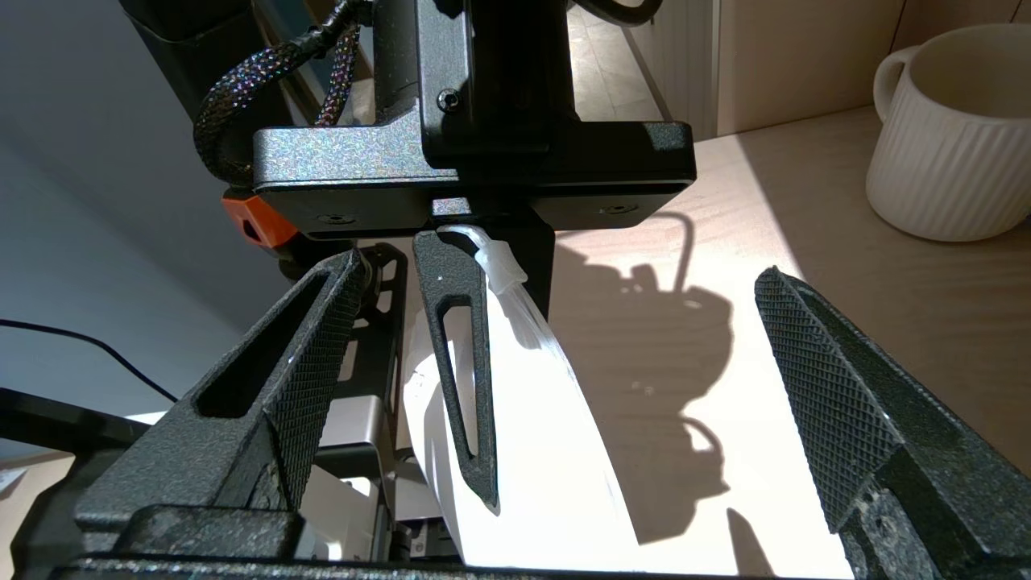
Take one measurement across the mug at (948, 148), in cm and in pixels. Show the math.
Real size ≈ 12.5 cm
Edge pixels: (948, 32), (948, 242)
Apparent size = 242 - 32 = 210 px
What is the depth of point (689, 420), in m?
0.301
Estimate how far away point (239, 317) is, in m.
1.099
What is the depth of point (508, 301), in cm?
13.4
